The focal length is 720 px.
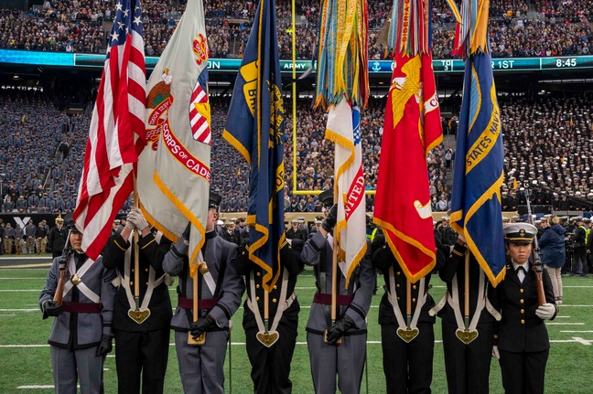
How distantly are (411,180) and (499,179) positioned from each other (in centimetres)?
76

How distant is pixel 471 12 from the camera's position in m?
6.75

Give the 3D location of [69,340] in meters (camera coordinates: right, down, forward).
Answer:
(-1.87, 1.18, 6.03)

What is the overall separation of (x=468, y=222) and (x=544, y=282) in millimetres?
797

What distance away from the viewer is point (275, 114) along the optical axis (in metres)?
6.67

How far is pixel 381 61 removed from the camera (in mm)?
38979

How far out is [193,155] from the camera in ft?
21.7

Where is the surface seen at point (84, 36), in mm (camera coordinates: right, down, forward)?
(-11874, -9045, 40398)

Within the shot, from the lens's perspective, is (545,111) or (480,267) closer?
(480,267)

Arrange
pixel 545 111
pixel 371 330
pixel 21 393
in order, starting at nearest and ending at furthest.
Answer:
pixel 21 393 < pixel 371 330 < pixel 545 111

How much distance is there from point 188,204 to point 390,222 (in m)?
1.79

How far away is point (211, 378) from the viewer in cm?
589

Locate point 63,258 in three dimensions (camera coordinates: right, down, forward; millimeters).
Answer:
(-2003, 525, 6275)

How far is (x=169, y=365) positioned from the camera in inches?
367

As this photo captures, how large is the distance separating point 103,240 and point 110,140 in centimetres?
106

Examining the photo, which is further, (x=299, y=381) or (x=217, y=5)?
(x=217, y=5)

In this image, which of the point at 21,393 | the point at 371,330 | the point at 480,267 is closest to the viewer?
the point at 480,267

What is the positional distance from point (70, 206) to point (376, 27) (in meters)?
21.5

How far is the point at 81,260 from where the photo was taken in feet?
20.8

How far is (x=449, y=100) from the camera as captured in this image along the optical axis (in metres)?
42.9

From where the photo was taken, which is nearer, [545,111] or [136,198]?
[136,198]

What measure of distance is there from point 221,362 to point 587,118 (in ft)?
118

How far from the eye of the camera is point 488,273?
5.83m
